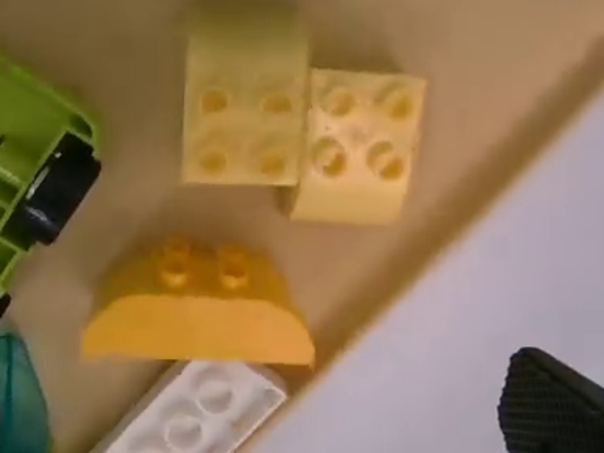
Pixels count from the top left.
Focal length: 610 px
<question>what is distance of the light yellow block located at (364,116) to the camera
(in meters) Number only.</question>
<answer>0.176</answer>
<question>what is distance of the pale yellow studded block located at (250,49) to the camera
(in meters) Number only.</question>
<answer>0.171</answer>
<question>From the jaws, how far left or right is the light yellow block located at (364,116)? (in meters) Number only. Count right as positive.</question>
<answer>+0.033</answer>
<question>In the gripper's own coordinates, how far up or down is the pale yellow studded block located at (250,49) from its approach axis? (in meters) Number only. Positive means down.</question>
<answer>-0.027</answer>
